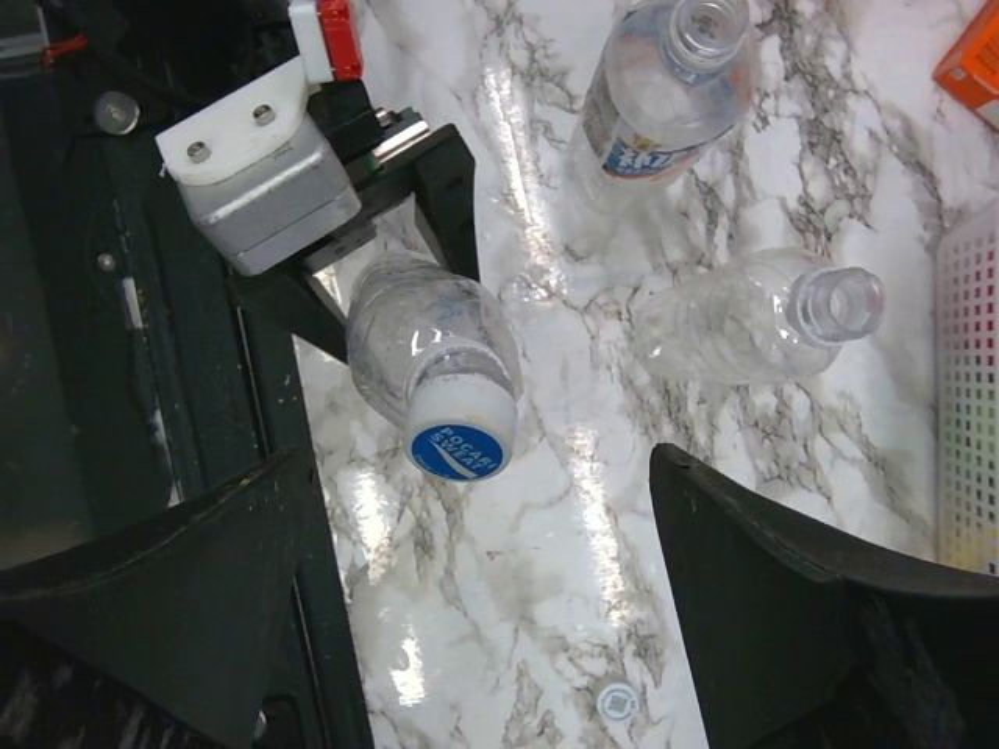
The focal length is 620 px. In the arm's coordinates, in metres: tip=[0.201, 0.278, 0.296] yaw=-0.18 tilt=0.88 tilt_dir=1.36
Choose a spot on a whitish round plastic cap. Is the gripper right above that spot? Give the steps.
Whitish round plastic cap: pixel (462, 417)
Where the gripper would land: (478, 454)
Offset right in the image ≈ -0.004 m
Offset up in the image ≈ 0.010 m
Image right, in the arm's axes = (cos(yaw), sin(yaw)) = (cos(-0.18), sin(-0.18)) = (0.984, -0.179)
Image up, in the arm's axes = (-sin(yaw), cos(yaw)) = (0.179, 0.984)
Move = offset right * image right + offset up * image up = -0.004 * (0.984, -0.179) + 0.010 * (0.179, 0.984) = (-0.002, 0.011) m
Goal = tip + move = (0.201, 0.278) + (-0.002, 0.011) = (0.199, 0.289) m
Length of the move = sqrt((-0.002)^2 + 0.011^2) = 0.011 m
Lined up (within 0.02 m)? 0.011 < 0.02, so yes
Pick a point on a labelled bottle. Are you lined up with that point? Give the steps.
Labelled bottle: pixel (671, 89)
Where the gripper would land: (478, 454)
Offset right in the image ≈ 0.084 m
Offset up in the image ≈ 0.145 m
Image right, in the arm's axes = (cos(yaw), sin(yaw)) = (cos(-0.18), sin(-0.18)) = (0.984, -0.179)
Image up, in the arm's axes = (-sin(yaw), cos(yaw)) = (0.179, 0.984)
Move = offset right * image right + offset up * image up = 0.084 * (0.984, -0.179) + 0.145 * (0.179, 0.984) = (0.109, 0.128) m
Goal = tip + move = (0.201, 0.278) + (0.109, 0.128) = (0.310, 0.406) m
Length of the move = sqrt(0.109^2 + 0.128^2) = 0.168 m
Lined up (within 0.02 m)? 0.168 >= 0.02, so no
